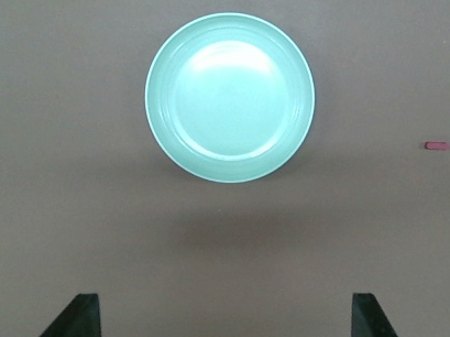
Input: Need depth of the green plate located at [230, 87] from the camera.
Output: 20.3 inches
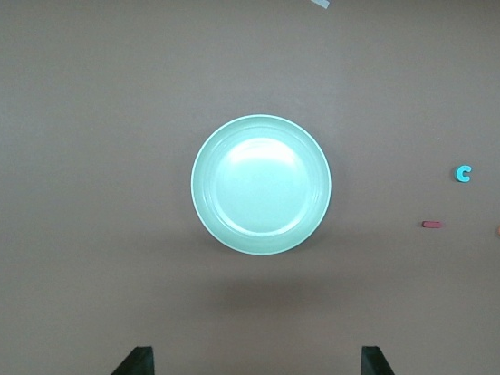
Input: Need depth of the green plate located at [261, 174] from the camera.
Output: 20.2 inches
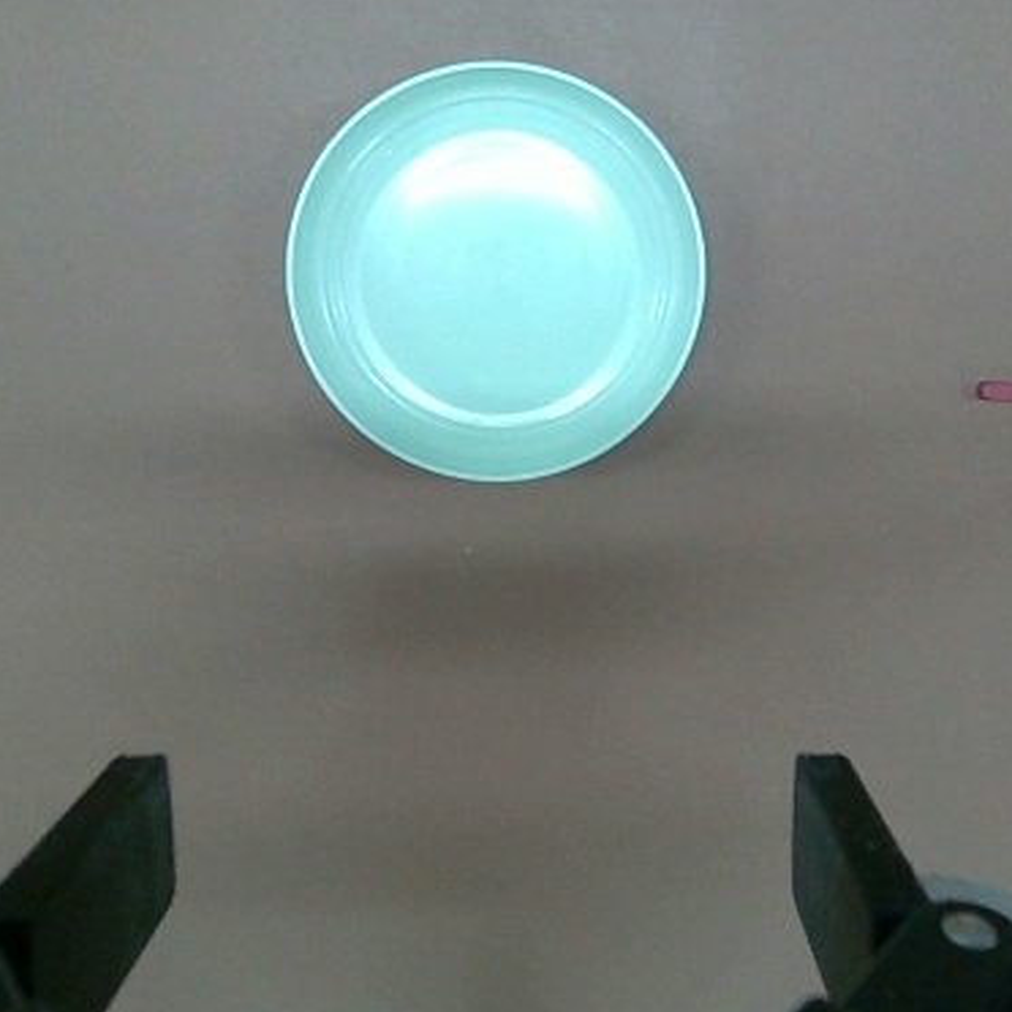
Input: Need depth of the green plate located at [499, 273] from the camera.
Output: 20.4 inches
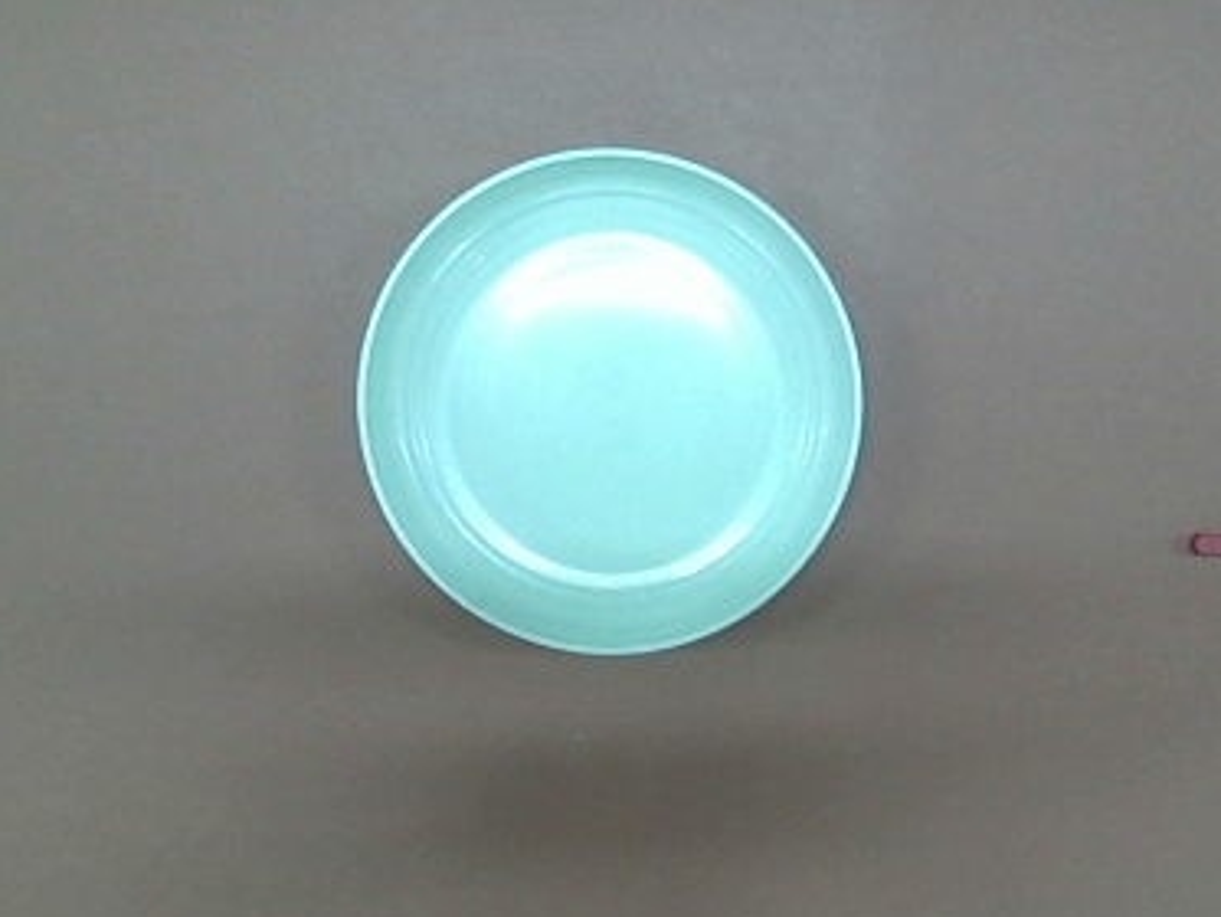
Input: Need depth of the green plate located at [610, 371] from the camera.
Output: 20.3 inches
